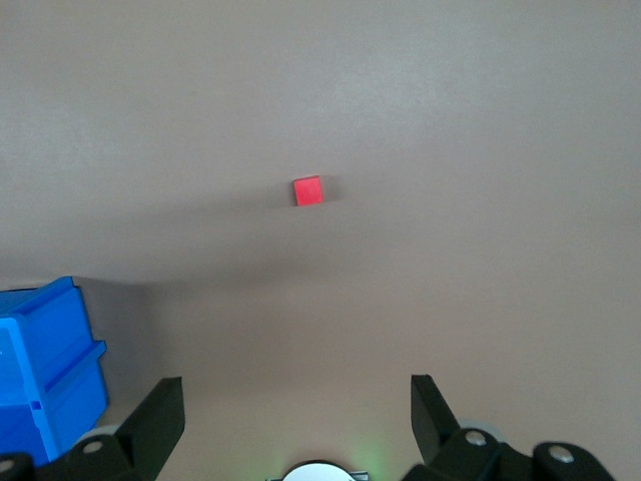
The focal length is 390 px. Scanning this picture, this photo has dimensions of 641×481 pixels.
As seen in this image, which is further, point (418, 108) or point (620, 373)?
point (620, 373)

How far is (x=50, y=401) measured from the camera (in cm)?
51.3

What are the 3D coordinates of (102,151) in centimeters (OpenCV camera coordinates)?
(-31.9, -13.1, 55.7)

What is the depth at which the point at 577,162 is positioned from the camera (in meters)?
0.546

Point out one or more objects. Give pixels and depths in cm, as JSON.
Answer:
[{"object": "red cube", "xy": [307, 191], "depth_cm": 54.2}]

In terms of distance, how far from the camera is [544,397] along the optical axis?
650 mm

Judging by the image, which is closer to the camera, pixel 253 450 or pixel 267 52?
pixel 267 52

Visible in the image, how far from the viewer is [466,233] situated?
0.578m

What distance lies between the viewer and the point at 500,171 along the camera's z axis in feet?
1.811

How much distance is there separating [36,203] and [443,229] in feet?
2.010

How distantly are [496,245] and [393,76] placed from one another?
0.945ft

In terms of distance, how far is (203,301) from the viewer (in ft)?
2.022

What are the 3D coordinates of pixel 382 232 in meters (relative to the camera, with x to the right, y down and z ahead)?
(0.088, -0.014, 0.580)

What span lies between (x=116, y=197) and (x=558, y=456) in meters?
0.615

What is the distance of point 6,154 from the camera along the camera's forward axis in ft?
1.840

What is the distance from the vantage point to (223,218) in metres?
0.580

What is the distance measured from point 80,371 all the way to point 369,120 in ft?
1.860
